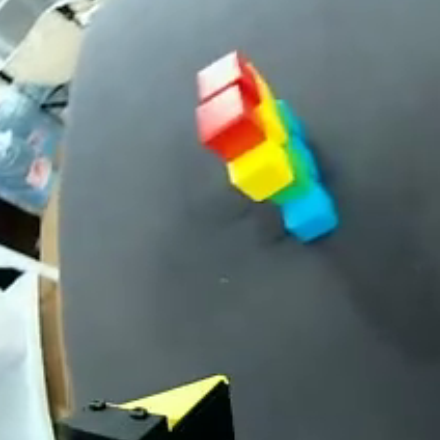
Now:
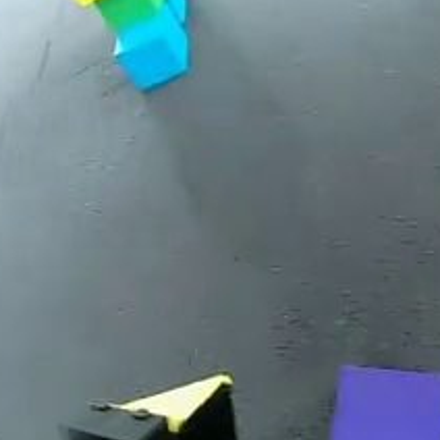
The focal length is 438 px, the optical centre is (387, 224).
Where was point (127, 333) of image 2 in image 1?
[347, 411]
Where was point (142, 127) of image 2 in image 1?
[316, 271]
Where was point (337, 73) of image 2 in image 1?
out of view
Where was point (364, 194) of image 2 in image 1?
out of view
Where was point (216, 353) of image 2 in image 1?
[411, 415]
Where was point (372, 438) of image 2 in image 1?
out of view
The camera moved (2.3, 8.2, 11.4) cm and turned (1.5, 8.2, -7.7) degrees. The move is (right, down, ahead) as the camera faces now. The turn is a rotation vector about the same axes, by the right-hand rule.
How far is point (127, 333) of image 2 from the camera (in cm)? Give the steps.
In image 1: (347, 411)
Lens distortion: too large to triangulate
Depth ≈ 15.2 cm
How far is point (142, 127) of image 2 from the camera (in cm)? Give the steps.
In image 1: (316, 271)
Lens distortion: too large to triangulate
Depth ≈ 19.4 cm
